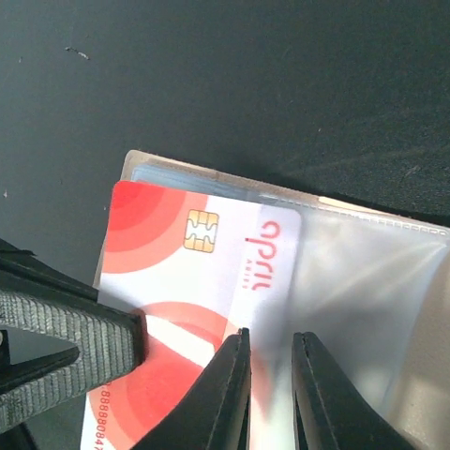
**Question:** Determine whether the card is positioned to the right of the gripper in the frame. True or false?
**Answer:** false

